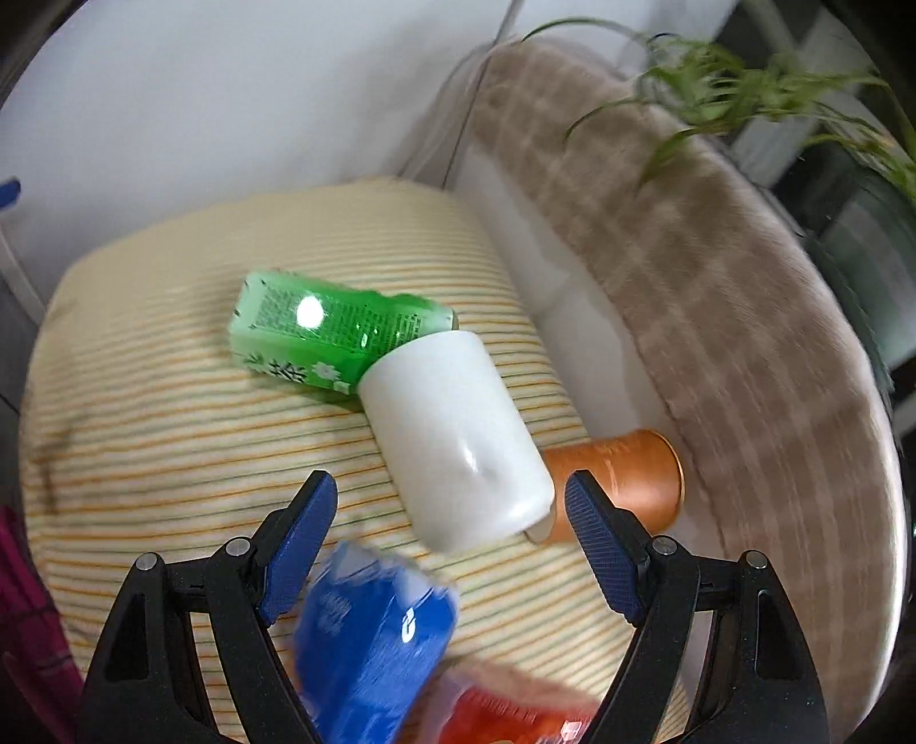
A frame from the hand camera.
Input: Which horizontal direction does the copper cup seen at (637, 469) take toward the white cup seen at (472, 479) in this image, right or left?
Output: left
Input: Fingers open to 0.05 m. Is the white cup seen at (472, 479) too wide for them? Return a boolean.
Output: True
